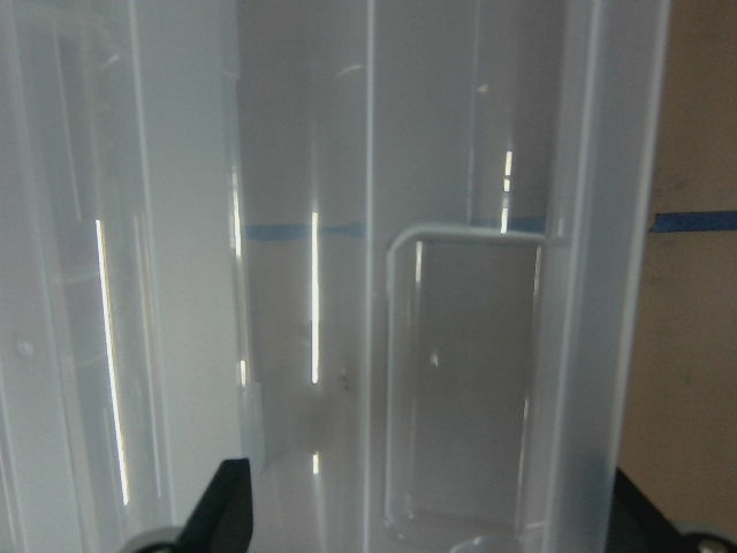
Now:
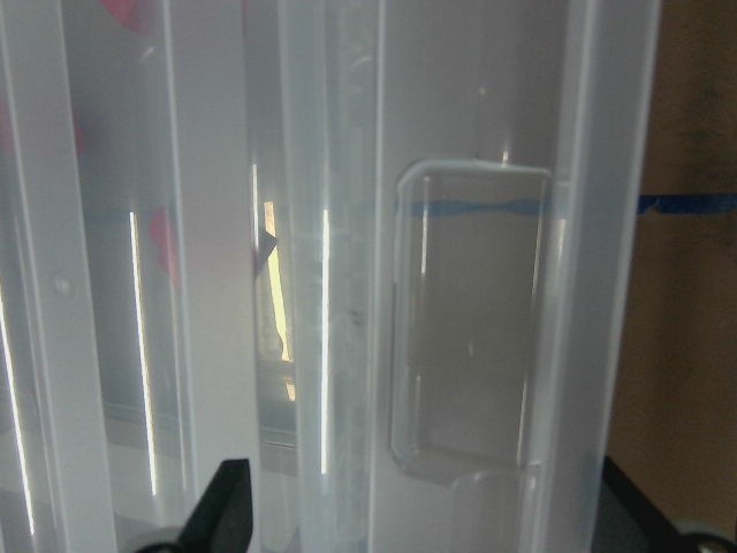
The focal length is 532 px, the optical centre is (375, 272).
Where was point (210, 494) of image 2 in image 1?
on the gripper
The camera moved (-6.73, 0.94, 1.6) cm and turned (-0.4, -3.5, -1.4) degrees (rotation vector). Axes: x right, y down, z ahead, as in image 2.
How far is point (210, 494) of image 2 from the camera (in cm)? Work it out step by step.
Same point in image 1: it moves with the camera, so can't triangulate
Depth ≈ 12.5 cm
